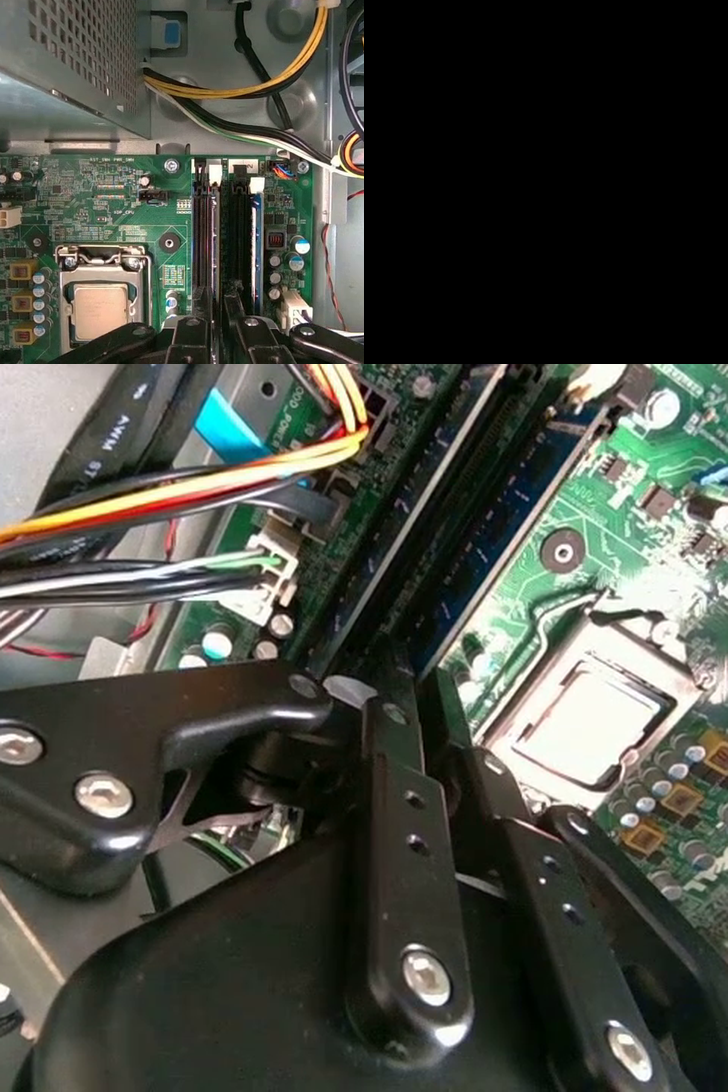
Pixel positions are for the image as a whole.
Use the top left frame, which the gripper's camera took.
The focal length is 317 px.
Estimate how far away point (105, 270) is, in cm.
17.4
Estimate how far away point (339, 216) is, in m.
0.180
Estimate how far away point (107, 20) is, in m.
0.099
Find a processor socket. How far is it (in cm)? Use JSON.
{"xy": [106, 308], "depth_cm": 17.3}
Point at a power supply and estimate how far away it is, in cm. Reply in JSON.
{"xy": [38, 45], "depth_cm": 5.6}
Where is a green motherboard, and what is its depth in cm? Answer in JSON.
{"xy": [101, 196], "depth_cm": 17.7}
